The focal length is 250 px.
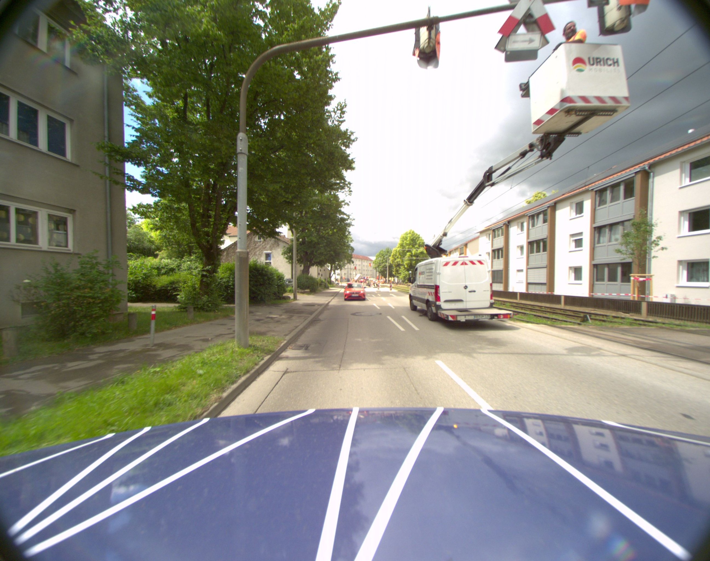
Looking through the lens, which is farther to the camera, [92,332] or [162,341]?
[162,341]

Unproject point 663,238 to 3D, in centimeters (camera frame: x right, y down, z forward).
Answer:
(1726, -250, 1402)

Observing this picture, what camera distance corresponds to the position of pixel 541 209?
2277 cm

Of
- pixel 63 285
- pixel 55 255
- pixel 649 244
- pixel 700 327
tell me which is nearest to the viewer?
pixel 63 285

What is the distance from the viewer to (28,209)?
252 inches

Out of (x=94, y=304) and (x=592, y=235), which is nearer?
(x=94, y=304)

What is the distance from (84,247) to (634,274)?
1024 inches

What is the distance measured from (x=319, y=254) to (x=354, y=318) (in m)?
18.8

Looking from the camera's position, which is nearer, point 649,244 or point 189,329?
point 189,329

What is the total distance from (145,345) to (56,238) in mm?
5543

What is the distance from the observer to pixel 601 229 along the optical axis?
57.7 feet

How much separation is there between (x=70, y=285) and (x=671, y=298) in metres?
24.4

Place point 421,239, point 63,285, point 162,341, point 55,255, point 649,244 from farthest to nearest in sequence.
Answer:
1. point 421,239
2. point 649,244
3. point 55,255
4. point 162,341
5. point 63,285

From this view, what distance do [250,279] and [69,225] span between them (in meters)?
7.76

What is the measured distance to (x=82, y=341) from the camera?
18.8 feet

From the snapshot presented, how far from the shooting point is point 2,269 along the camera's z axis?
5874 mm

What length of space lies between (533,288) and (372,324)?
22.4 m

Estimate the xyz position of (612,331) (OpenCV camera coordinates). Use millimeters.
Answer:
(7713, 1445, 7502)

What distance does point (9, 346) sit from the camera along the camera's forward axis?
5187mm

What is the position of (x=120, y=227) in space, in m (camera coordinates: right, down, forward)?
(-8.00, -1.89, 8.45)

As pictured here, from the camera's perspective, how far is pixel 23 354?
4.70m

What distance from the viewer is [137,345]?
19.6 ft

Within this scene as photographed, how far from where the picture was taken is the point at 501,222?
3076 centimetres
